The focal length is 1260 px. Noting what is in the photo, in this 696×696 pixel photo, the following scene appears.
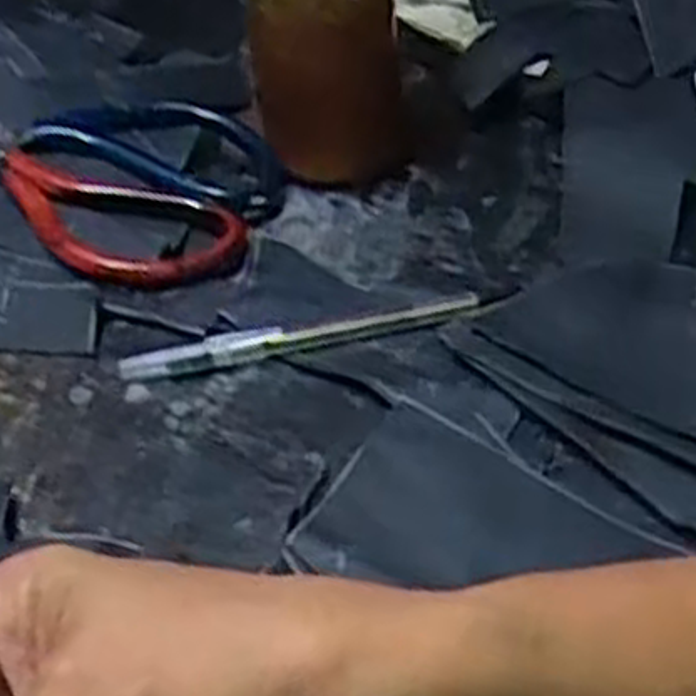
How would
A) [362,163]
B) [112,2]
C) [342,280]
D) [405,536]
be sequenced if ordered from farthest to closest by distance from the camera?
1. [112,2]
2. [362,163]
3. [342,280]
4. [405,536]

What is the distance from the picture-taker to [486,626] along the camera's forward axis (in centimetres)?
23.6

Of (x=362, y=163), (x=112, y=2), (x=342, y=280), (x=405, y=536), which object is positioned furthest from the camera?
(x=112, y=2)

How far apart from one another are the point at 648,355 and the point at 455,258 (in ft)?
0.341

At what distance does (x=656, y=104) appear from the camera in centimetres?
53.7

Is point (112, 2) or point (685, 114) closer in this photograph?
point (685, 114)

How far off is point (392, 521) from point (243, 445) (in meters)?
0.070

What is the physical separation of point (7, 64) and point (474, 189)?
8.21 inches

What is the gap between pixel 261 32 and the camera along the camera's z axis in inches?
20.01

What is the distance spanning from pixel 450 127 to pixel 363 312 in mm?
132

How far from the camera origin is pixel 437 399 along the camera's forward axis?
0.437 metres

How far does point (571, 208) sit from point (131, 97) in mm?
196

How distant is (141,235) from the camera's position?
20.31 inches

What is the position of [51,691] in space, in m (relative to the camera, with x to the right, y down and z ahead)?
(-0.052, 0.060, 0.219)

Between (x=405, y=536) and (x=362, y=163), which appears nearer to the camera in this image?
(x=405, y=536)

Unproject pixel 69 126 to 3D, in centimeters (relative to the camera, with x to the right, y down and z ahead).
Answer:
(-11.5, -9.1, 54.3)

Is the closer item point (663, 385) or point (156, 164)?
point (663, 385)

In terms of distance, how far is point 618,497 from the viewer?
39.7cm

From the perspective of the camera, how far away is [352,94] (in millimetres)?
529

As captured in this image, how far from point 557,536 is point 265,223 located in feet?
0.696

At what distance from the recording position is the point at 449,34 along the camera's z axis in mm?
602

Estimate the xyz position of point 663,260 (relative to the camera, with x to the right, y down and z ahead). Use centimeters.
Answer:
(12.0, -3.3, 47.6)

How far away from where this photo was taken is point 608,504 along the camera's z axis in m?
0.394
